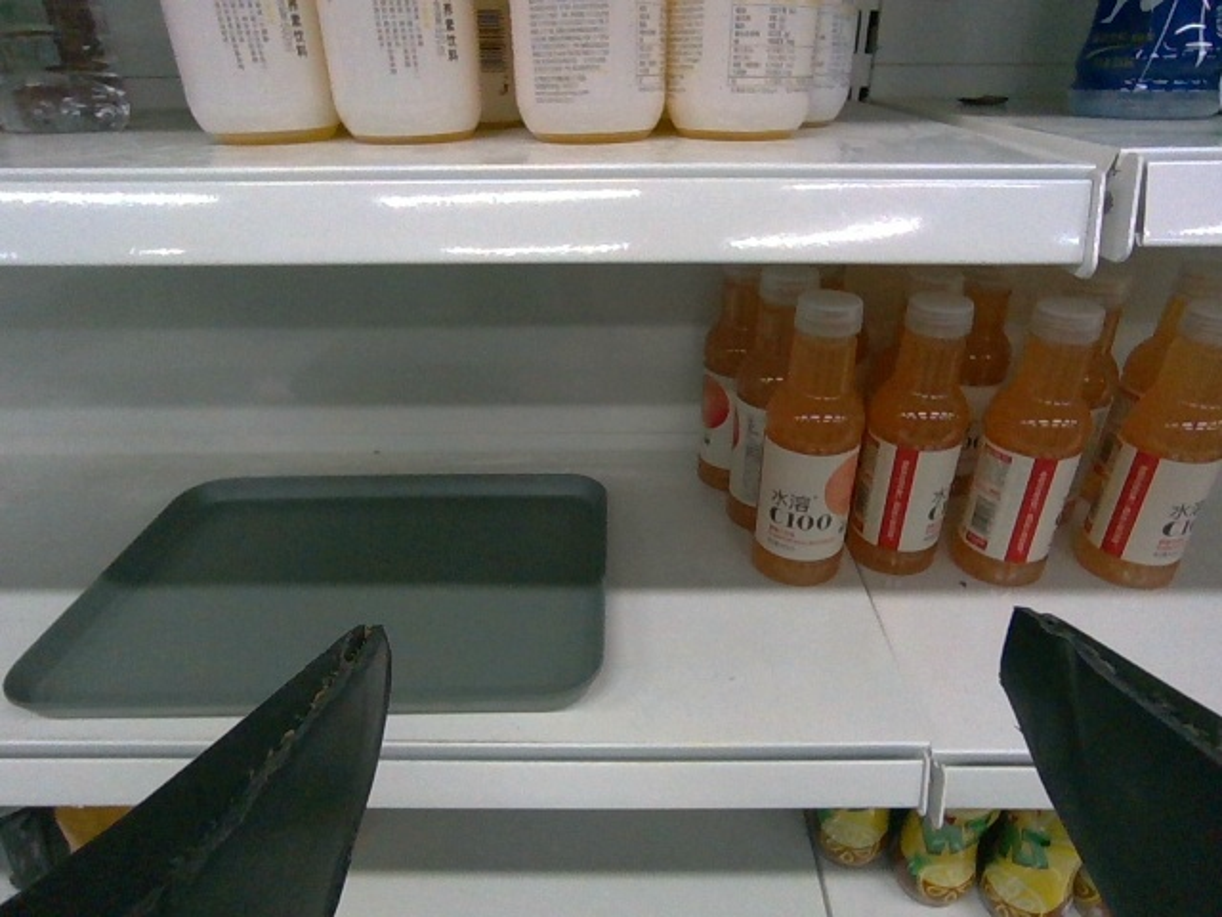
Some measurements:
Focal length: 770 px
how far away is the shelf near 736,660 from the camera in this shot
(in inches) It's roughly 18.3 inches from the lens.
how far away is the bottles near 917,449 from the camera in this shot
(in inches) It's roughly 19.4 inches from the lens.
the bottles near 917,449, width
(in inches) Somewhere near 2.6 inches.
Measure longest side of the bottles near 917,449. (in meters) close to 0.197 meters
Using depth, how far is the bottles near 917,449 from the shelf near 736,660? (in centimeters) Best guess: 17.9 centimeters.
